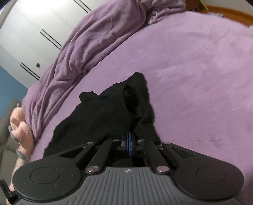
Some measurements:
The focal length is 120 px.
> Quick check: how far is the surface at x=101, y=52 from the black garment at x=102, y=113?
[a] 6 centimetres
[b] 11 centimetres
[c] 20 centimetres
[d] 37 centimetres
[d] 37 centimetres
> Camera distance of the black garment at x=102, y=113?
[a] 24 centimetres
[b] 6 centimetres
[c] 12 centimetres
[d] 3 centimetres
[a] 24 centimetres
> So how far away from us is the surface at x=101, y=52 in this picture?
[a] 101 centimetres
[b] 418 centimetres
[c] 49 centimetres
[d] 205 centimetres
[c] 49 centimetres
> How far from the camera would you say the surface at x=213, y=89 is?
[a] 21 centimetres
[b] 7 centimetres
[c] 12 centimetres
[c] 12 centimetres
